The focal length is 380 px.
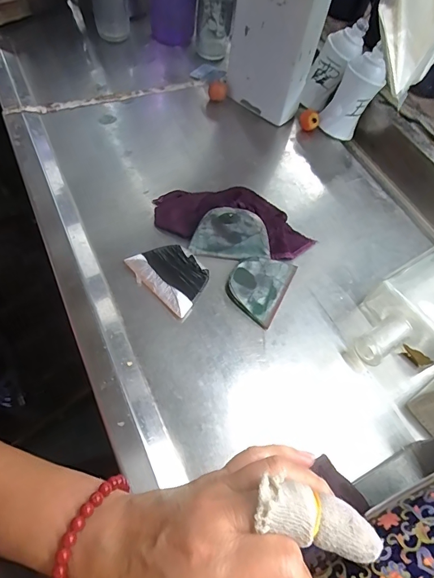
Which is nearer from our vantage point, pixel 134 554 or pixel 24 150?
pixel 134 554

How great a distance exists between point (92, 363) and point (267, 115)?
423 mm

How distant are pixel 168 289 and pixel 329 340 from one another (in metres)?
0.168

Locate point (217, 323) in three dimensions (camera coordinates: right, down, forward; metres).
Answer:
(0.000, 0.033, 0.376)

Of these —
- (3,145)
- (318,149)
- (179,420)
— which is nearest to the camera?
(179,420)

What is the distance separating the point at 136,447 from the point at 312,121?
0.478 meters

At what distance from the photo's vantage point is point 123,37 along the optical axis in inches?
24.70

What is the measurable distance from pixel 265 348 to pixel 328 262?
0.137 meters

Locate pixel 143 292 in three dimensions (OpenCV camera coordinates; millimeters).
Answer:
(-75, 3, 393)

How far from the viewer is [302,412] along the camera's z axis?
0.347 m

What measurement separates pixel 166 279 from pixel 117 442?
6.21 inches

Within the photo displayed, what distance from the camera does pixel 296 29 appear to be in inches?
17.73

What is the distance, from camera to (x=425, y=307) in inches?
14.24

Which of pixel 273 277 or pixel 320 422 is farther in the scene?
pixel 273 277

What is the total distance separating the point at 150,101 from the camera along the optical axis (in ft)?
1.851

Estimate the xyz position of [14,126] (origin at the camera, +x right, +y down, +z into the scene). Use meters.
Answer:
(-0.262, -0.211, 0.499)

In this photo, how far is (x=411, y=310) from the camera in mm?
360

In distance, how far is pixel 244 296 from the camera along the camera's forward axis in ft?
1.273

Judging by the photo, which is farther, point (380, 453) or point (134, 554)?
point (380, 453)

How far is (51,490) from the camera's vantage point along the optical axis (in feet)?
0.768

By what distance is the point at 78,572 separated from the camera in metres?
0.201

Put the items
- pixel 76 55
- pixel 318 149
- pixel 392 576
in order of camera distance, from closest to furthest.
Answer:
1. pixel 392 576
2. pixel 318 149
3. pixel 76 55

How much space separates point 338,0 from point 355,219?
1.530 feet
